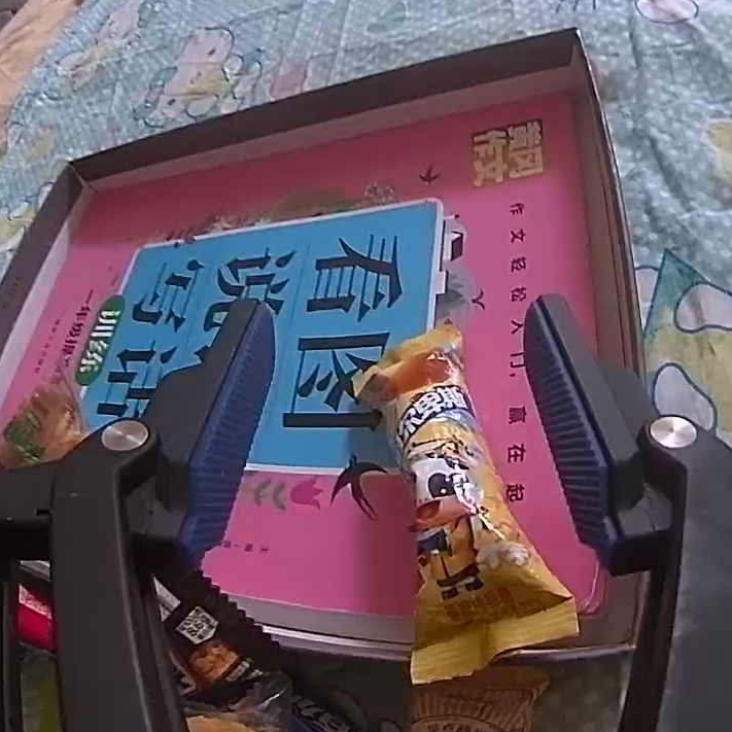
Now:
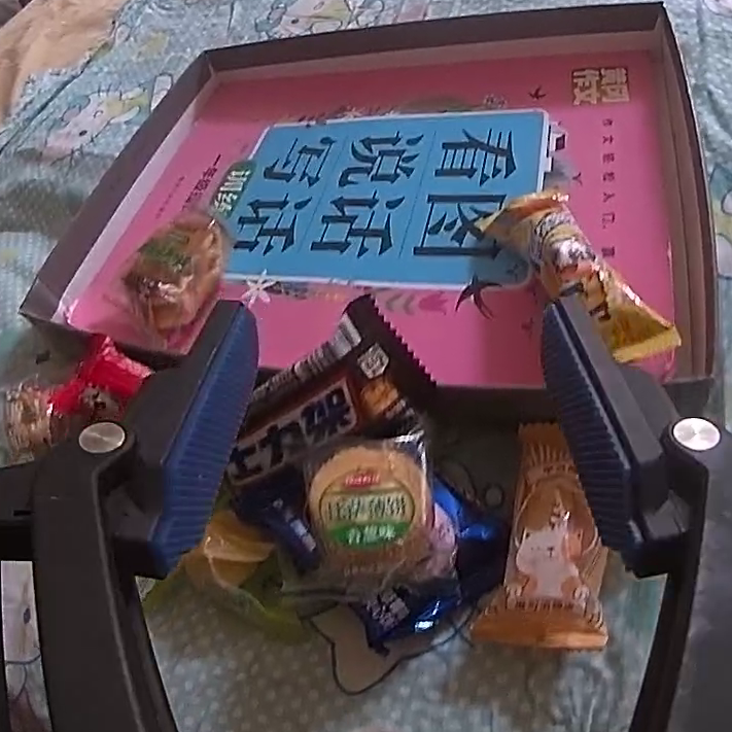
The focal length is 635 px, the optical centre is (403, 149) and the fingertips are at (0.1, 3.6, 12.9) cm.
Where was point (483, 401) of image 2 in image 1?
[347, 657]
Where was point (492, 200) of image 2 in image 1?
[372, 342]
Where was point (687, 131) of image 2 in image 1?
[608, 213]
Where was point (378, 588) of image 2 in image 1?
out of view
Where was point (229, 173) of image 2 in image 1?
[100, 313]
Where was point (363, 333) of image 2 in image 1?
[182, 594]
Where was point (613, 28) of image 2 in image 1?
[518, 70]
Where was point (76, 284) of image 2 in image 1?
out of view
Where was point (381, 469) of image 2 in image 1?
out of view
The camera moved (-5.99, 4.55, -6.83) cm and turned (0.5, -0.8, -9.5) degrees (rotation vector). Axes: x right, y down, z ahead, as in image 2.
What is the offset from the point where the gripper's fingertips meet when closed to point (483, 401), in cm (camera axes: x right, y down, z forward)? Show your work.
In image 1: (347, 657)
Lens distortion: too large to triangulate
Depth ≈ 19.1 cm
Right of the camera ≈ 2.6 cm
Down from the camera ≈ 8.1 cm
Offset = (right, down, depth) - fingertips = (2.6, 8.1, 19.1) - (0.1, 3.6, 12.9) = (2.5, 4.5, 6.2) cm
Would the fingertips close on that exact spot? no
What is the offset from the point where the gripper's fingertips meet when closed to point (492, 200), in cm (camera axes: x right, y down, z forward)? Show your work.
In image 1: (372, 342)
Lens distortion: small
Without the rotation = (372, 342) rotated by (-0.5, 0.8, 9.5) degrees = (349, 341)
Shift in x = 349 - 492 = -143 px
Pixels from centre = 349 - 403 = -54 px
Depth = (focal length × move right - pixels from centre × move ahead) / shift = (635 × (-5.99) - (-54) × (-6.83)) / (-143) = (-3803.65 - 368.82) / (-143) = -4172.47 / (-143) = 29.2 cm
Right of the camera = (x - centre x) × depth / focal length = (492 - 403) × 29.2 / 635 = 4.1 cm
Down from the camera = (y - centre y) × depth / focal length = (200 - 149) × 29.2 / 635 = 2.3 cm
Offset = (right, down, depth) - fingertips = (4.1, 2.3, 29.2) - (0.1, 3.6, 12.9) = (4.0, -1.3, 16.3) cm
Would the fingertips close on that exact spot? no
